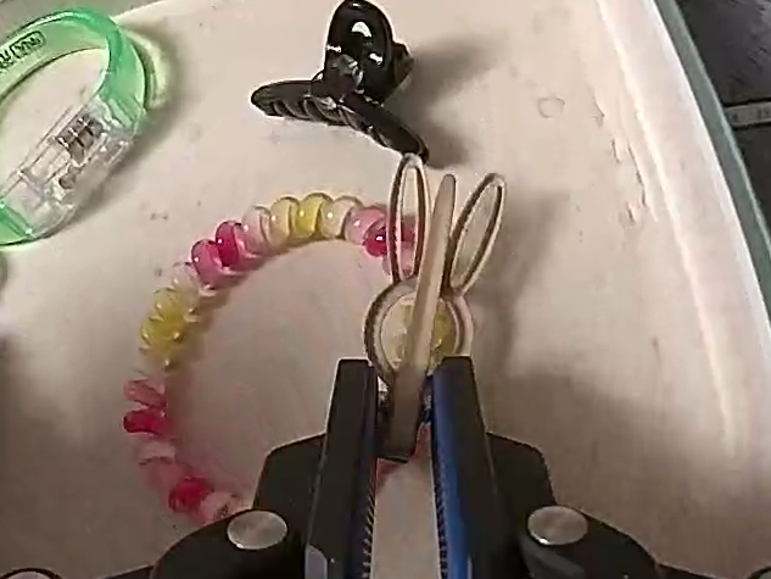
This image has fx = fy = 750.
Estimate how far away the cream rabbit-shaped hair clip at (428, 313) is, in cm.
15.0
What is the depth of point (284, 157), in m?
0.173
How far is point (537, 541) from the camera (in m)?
0.074
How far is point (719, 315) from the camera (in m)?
0.124
